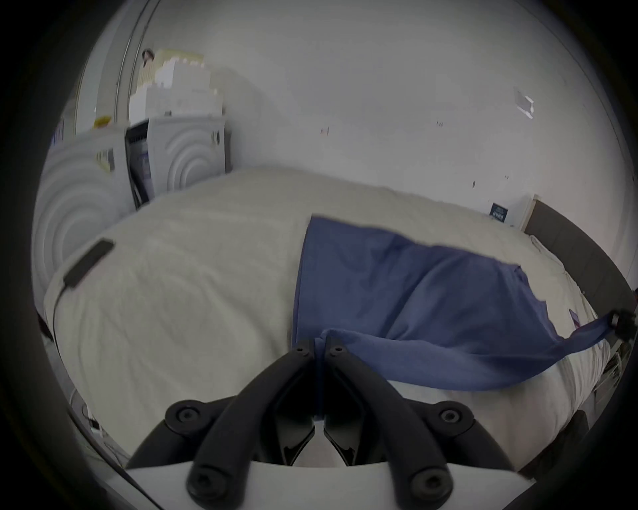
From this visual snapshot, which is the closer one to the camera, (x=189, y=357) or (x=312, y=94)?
(x=189, y=357)

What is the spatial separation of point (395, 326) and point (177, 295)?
293mm

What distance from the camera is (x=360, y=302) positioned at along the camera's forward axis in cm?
24.3

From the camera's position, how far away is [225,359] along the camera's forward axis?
0.524ft

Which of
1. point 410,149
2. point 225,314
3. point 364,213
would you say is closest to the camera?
point 225,314

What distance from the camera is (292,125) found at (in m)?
0.922

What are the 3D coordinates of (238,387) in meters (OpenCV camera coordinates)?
(-0.076, 0.125, 0.139)

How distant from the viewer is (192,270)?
0.831 feet

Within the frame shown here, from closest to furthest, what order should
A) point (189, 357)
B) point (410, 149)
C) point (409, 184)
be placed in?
point (189, 357) → point (410, 149) → point (409, 184)

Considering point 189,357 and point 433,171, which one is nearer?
point 189,357

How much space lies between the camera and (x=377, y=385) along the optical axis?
6.1 centimetres

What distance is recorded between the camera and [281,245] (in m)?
0.339

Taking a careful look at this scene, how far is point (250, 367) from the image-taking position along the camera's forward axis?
159 mm

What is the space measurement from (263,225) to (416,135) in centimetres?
100.4

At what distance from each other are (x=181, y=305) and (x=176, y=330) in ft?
0.126

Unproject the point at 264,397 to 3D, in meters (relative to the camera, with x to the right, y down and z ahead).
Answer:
(-0.020, 0.051, 0.054)

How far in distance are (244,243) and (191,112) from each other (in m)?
0.891

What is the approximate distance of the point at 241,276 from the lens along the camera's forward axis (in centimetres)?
26.0

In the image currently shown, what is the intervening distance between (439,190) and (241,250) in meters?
1.160

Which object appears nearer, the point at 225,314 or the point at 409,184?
the point at 225,314

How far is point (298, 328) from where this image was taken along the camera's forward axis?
20.3 cm

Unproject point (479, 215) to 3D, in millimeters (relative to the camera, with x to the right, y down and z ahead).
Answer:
(980, -249, 868)

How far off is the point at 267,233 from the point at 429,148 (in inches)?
41.36
